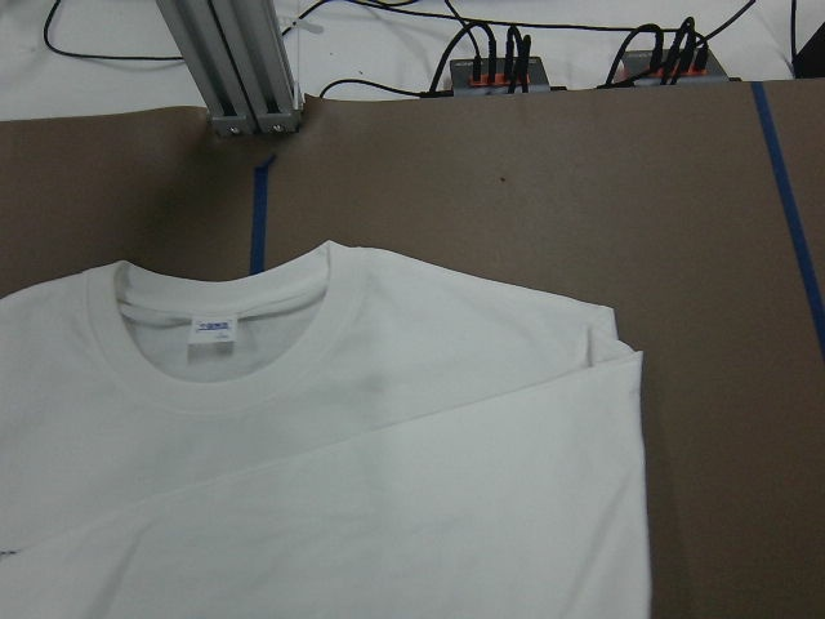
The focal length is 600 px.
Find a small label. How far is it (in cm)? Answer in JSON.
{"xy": [210, 329], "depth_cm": 41.3}
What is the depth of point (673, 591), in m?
0.363
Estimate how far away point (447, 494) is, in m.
0.379
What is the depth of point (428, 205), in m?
0.450
